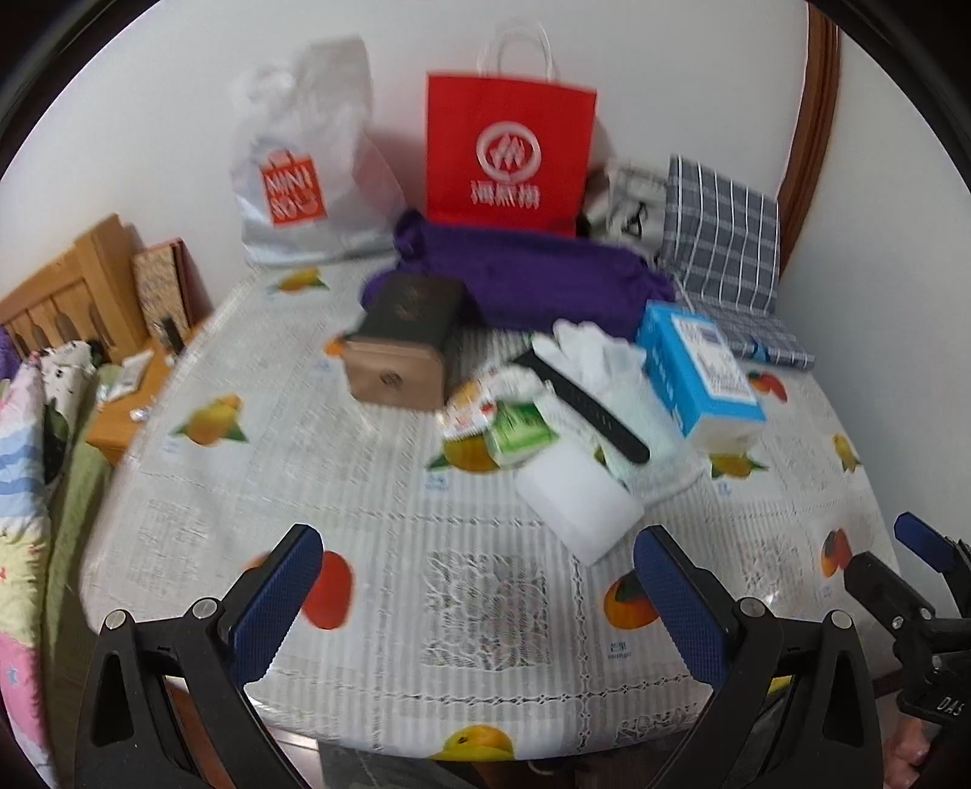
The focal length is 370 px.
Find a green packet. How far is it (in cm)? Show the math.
Location: (521, 431)
Endpoints: (487, 448), (540, 412)
Apparent size = √((540 - 487)² + (448 - 412)²) = 64 px
True size ≈ 4.8 cm
Distance from the camera = focal length × true size / apparent size = 370 × 4.8 / 64 = 27.8 cm
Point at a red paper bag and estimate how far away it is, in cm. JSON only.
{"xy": [507, 143], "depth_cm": 40.0}
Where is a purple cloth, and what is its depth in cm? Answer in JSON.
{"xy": [527, 280], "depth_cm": 46.2}
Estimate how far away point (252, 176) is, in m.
0.347
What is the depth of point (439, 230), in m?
0.491
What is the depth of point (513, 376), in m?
0.271
